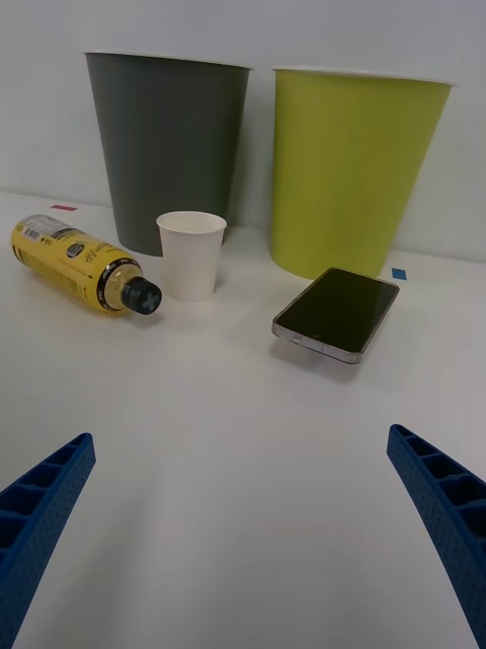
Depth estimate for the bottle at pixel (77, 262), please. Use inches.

14.9

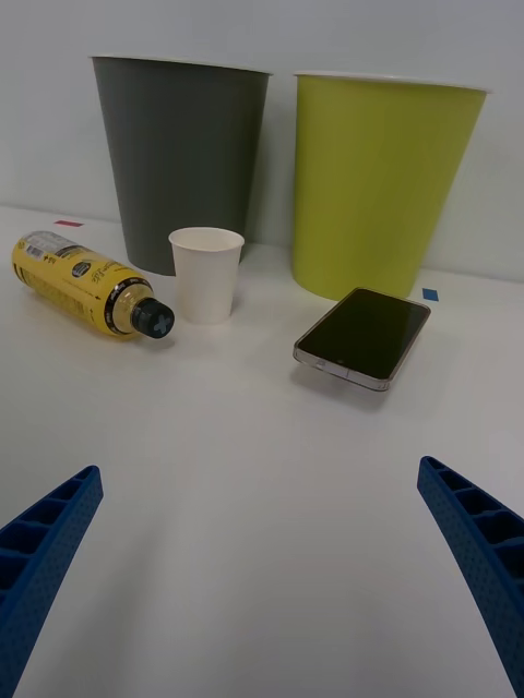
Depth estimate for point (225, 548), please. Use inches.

8.9

